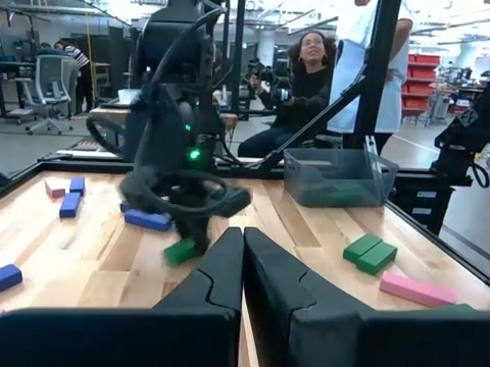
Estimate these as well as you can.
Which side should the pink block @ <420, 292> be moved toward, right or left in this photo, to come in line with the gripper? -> Left.
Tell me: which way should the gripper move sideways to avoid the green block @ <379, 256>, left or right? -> Left.
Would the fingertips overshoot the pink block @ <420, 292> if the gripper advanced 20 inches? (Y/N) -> Y.
